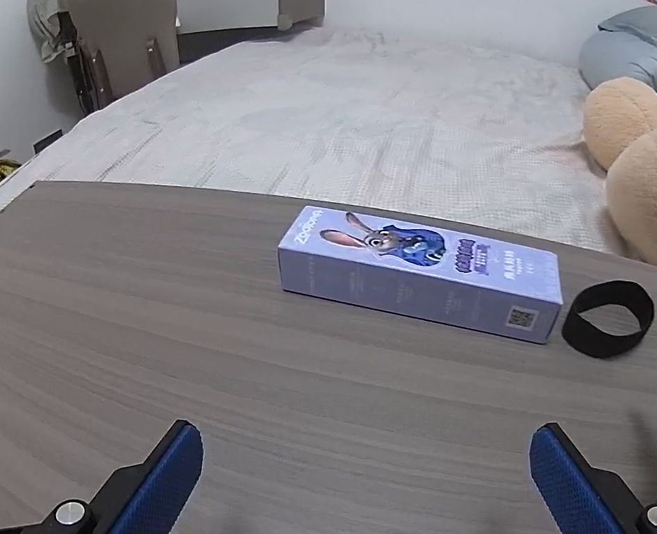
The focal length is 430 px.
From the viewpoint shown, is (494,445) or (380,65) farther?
(380,65)

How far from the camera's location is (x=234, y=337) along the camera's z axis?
218 mm

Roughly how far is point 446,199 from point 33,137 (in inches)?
66.95

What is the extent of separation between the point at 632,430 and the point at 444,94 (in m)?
0.848

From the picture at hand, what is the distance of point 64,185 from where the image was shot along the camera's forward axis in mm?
381

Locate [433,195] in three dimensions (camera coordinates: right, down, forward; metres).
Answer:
(0.128, -0.090, 0.514)

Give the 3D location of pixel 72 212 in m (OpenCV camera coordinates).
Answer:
(-0.232, -0.054, 0.334)

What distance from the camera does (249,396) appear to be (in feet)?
0.622

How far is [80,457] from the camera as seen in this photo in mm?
161

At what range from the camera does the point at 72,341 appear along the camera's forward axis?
0.217 meters

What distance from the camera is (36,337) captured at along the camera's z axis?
220 mm

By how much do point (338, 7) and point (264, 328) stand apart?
1.729 meters

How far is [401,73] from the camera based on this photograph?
99.8 cm

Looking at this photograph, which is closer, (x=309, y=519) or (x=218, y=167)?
(x=309, y=519)

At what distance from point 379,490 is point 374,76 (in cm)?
99.6

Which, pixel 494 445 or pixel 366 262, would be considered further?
pixel 366 262

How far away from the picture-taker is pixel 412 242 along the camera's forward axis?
224mm

